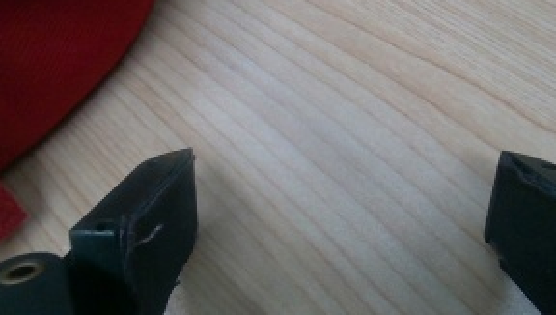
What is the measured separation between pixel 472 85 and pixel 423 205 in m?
0.05

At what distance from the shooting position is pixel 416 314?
0.10 meters

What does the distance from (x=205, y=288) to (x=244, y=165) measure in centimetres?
3.7

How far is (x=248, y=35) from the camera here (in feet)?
0.49

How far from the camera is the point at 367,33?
0.15 m

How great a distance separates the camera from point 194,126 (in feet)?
0.44

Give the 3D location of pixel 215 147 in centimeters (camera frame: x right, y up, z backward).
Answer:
(-1.9, 0.3, -12.9)

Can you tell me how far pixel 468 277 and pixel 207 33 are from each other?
0.12 meters

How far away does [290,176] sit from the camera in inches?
4.88

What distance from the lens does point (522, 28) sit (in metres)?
0.14

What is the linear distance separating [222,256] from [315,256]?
0.081 feet

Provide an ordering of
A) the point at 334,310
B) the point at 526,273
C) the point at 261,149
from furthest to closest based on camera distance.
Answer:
the point at 261,149 → the point at 334,310 → the point at 526,273

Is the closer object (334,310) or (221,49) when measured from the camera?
(334,310)

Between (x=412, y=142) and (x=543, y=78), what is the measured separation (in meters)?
0.05

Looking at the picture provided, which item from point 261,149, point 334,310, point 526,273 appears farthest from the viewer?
point 261,149

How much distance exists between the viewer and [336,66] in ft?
0.47

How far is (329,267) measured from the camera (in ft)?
0.36

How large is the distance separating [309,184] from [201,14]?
0.259ft

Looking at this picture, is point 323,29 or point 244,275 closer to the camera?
point 244,275

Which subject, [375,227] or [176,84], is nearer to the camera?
[375,227]

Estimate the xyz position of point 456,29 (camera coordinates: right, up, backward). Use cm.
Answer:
(6.3, 4.5, -14.6)

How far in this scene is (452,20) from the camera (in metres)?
0.15

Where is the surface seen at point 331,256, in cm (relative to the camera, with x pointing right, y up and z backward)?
(1.4, -2.6, -11.2)
